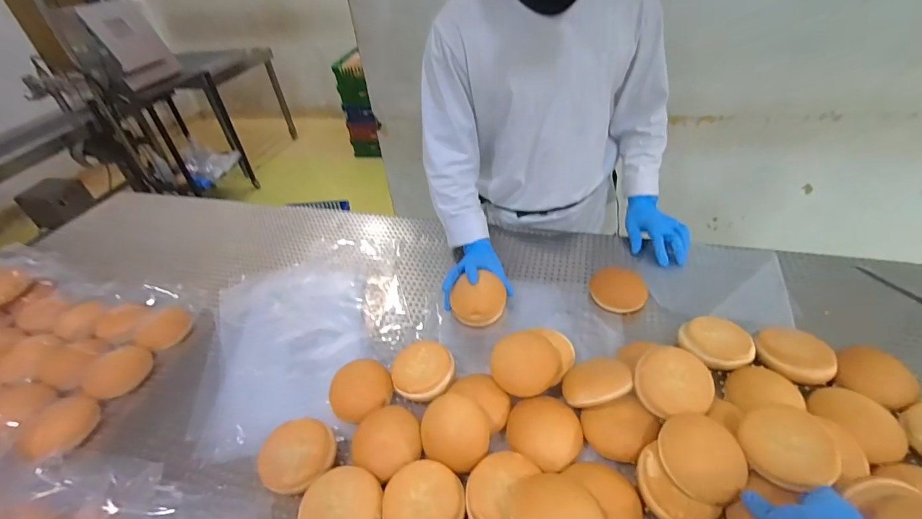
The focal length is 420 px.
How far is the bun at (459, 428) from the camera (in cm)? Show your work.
Edge pixels: (456, 393), (456, 472)
Real size ≈ 10.8 cm
Apparent size = 472 - 393 = 79 px
Distance from the camera = focal length * real size / apparent size = 420 * 10.8 / 79 = 57.4 cm
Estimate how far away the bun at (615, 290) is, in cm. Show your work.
Edge pixels: (588, 290), (649, 290)
Real size ≈ 11.2 cm
Apparent size = 649 - 588 = 61 px
Distance from the camera = focal length * real size / apparent size = 420 * 11.2 / 61 = 77.1 cm
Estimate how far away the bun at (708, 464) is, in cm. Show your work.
Edge pixels: (703, 415), (703, 503)
Real size ≈ 10.5 cm
Apparent size = 503 - 415 = 88 px
Distance from the camera = focal length * real size / apparent size = 420 * 10.5 / 88 = 50.1 cm
